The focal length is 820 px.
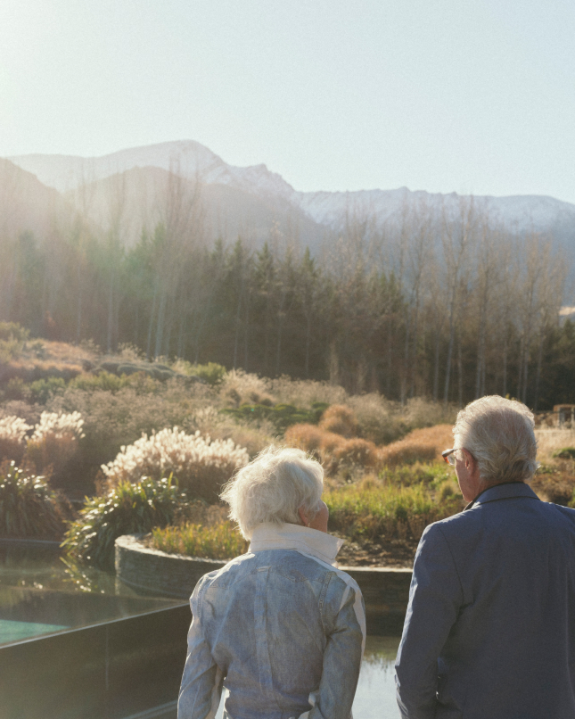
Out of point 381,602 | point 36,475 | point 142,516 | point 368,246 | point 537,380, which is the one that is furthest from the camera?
point 368,246

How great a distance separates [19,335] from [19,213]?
29443mm

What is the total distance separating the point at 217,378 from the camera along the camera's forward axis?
1068 inches

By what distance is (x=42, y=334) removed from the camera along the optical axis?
44677mm

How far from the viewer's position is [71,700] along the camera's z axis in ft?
13.3

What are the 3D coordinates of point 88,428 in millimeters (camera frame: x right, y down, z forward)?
(-3397, 1180, 13877)

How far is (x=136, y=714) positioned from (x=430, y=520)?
14.8ft

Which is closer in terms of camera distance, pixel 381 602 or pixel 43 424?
pixel 381 602

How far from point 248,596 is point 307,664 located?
195 mm

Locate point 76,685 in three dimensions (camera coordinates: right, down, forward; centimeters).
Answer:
(-109, 168, 409)

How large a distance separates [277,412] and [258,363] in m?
23.8

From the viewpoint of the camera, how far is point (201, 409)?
17.5 metres

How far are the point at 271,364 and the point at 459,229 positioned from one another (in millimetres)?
12379

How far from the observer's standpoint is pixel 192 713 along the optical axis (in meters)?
1.76

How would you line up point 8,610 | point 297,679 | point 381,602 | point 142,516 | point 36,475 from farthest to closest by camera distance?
point 36,475, point 142,516, point 381,602, point 8,610, point 297,679

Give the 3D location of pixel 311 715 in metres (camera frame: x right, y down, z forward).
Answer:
(0.05, 0.76, 1.69)

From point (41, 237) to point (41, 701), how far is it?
52654 mm

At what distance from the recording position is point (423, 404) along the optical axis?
2638 centimetres

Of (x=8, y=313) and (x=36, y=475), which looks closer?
(x=36, y=475)

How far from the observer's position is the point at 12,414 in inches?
635

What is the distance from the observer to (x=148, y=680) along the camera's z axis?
14.9ft

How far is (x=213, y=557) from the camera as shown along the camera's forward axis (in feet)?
23.3

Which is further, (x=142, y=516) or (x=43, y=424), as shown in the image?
(x=43, y=424)
